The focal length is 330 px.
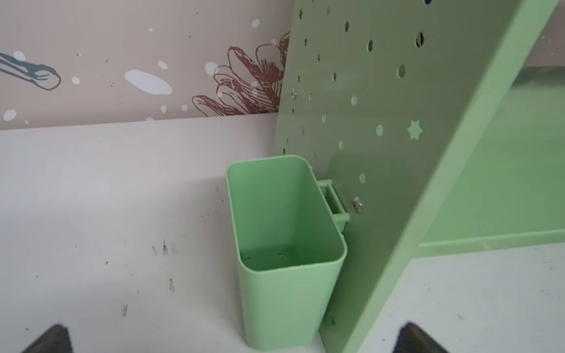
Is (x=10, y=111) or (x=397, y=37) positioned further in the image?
(x=10, y=111)

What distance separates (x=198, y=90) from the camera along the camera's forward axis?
462mm

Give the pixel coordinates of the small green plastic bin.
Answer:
(287, 251)

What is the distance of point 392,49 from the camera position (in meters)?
0.16

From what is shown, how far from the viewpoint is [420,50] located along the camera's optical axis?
0.472 ft

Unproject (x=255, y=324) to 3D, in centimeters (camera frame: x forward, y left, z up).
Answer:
(21.7, 1.9, -8.7)

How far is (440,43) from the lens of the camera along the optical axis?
134mm

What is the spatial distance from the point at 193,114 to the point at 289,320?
0.34 metres

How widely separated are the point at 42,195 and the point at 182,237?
0.16 metres

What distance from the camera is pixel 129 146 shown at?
15.68 inches

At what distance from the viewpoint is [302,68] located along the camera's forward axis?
0.27 metres

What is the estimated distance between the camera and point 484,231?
19.3cm

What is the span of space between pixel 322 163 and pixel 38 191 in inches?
11.94

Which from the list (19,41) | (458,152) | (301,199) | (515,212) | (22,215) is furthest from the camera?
(19,41)

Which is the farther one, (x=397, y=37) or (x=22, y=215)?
(x=22, y=215)

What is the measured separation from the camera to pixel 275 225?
286 millimetres

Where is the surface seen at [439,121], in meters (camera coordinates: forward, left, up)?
(0.138, -0.059, 0.021)

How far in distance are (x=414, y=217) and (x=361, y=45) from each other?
0.09 meters
